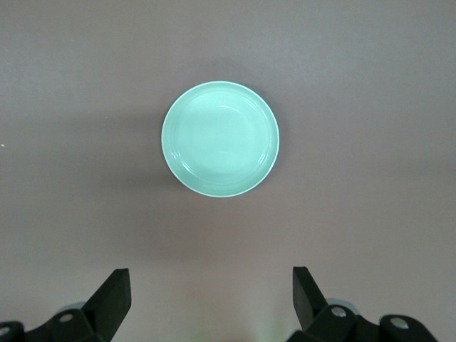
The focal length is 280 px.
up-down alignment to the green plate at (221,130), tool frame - 95 millimeters up
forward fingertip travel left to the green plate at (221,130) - 329 millimeters
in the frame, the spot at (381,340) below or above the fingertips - below
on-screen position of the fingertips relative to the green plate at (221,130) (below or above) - below
